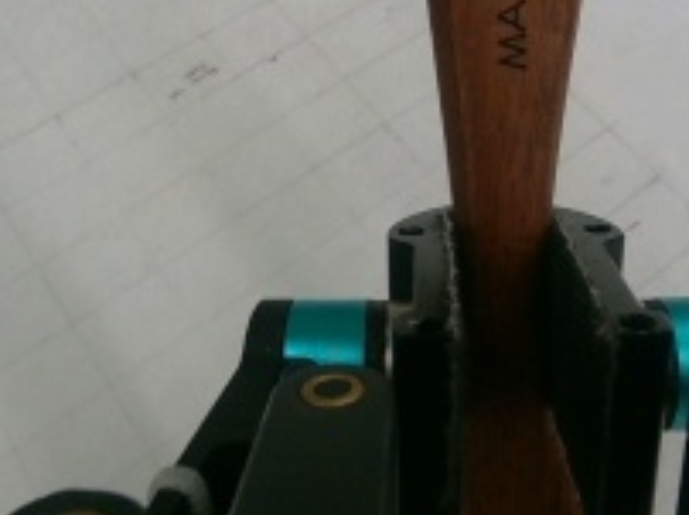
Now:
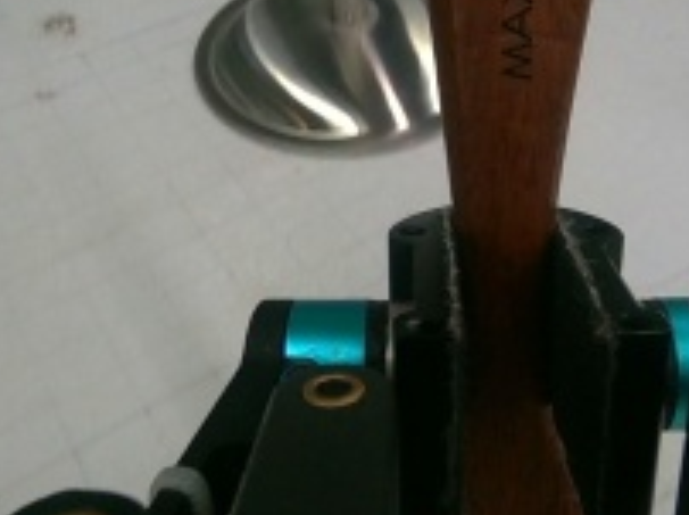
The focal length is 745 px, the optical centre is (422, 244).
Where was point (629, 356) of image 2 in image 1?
on the gripper
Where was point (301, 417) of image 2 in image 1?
on the gripper
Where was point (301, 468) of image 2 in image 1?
on the gripper
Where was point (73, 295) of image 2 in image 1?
out of view
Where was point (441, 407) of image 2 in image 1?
on the gripper
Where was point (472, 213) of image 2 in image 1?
on the gripper
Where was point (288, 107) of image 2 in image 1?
out of view
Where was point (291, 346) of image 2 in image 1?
on the gripper
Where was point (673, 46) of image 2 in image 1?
out of view
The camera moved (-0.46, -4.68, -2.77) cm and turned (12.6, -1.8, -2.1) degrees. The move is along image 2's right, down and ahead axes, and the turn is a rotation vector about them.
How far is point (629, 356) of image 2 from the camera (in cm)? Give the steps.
Match in image 1: it moves with the camera, so can't triangulate
Depth by eye ≈ 7.4 cm
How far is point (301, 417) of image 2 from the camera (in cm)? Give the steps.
Match in image 1: it moves with the camera, so can't triangulate
Depth by eye ≈ 6.5 cm
